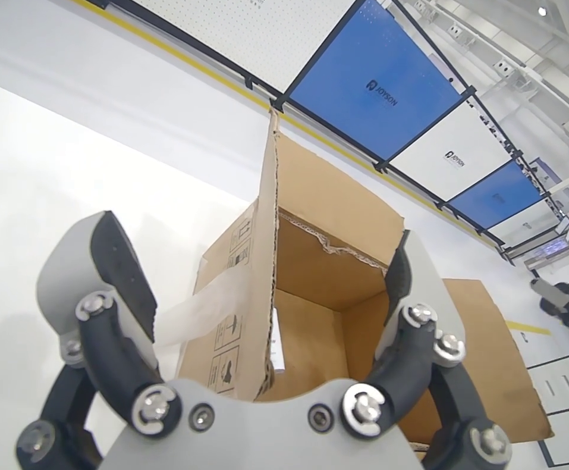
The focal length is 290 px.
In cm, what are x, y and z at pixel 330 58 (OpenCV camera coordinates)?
(37.4, -142.8, 223.0)

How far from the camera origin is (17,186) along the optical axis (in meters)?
0.313

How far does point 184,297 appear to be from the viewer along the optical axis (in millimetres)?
388

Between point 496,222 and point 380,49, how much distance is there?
3930mm

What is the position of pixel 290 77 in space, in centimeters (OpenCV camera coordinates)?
(5.4, -132.3, 230.2)

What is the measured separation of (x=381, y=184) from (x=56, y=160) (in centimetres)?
316.3

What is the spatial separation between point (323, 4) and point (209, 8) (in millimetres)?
802

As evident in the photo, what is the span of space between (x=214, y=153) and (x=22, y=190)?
135.7cm

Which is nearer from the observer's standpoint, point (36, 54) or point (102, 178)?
point (102, 178)

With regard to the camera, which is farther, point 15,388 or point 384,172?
point 384,172

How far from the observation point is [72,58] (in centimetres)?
125.4

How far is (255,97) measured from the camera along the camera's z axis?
2.325 metres

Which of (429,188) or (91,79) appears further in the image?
(429,188)

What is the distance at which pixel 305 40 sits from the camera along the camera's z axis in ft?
6.806

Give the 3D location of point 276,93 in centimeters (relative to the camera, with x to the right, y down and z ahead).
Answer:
(-6.3, -123.5, 239.7)

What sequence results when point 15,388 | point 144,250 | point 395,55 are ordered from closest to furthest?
point 15,388 → point 144,250 → point 395,55

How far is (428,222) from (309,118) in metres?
1.952

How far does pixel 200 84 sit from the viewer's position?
1.872m

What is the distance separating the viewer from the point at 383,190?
3096mm

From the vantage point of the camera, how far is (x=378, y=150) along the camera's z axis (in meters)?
3.174

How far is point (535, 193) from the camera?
4.262 meters

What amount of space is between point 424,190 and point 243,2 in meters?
3.166

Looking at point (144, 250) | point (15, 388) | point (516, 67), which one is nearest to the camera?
point (15, 388)
